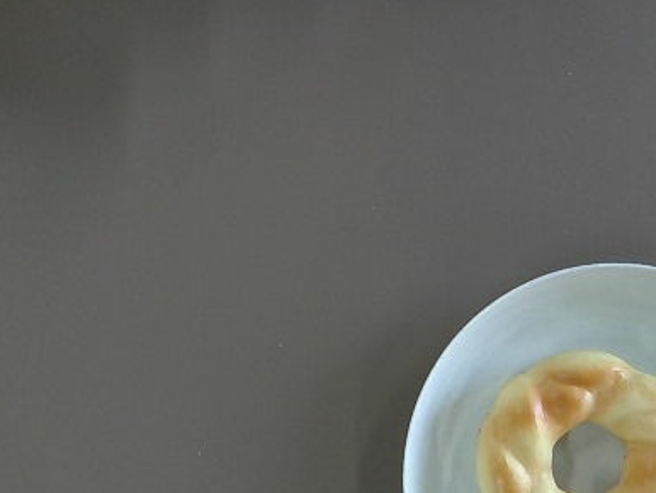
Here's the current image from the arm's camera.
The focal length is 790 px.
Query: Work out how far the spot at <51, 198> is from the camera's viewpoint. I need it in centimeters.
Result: 40.6
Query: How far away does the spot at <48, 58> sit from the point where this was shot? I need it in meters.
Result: 0.418
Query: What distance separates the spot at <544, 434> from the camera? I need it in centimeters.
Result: 34.4
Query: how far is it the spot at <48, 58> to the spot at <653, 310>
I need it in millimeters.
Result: 325
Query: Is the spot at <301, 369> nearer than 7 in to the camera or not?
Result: no
